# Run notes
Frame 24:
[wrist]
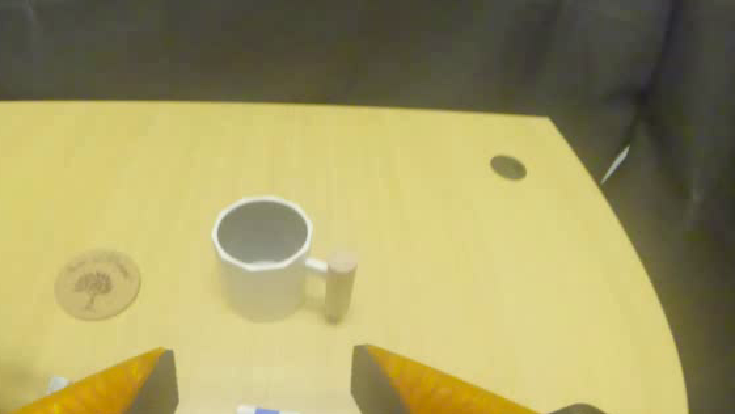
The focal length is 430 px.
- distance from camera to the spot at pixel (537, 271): 17.3 inches
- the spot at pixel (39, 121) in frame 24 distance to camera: 20.2 inches
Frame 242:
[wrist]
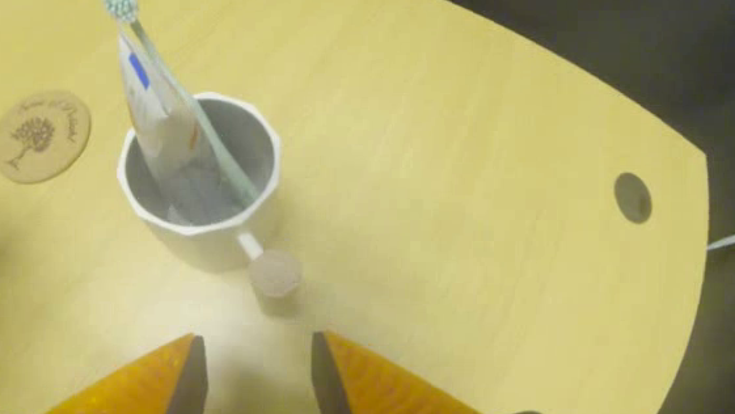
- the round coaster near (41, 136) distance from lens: 10.1 inches
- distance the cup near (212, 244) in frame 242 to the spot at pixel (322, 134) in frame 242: 6.3 inches
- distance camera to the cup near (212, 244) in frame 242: 7.1 inches
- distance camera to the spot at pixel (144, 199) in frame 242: 7.4 inches
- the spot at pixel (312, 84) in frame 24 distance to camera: 24.8 inches
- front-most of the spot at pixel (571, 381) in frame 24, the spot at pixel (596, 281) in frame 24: the spot at pixel (571, 381) in frame 24
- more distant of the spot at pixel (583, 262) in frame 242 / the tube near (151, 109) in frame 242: the spot at pixel (583, 262) in frame 242
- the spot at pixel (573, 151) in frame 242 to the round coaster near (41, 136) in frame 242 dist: 18.3 inches
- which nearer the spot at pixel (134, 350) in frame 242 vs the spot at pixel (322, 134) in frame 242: the spot at pixel (134, 350) in frame 242
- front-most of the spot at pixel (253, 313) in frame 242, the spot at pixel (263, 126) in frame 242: the spot at pixel (263, 126) in frame 242
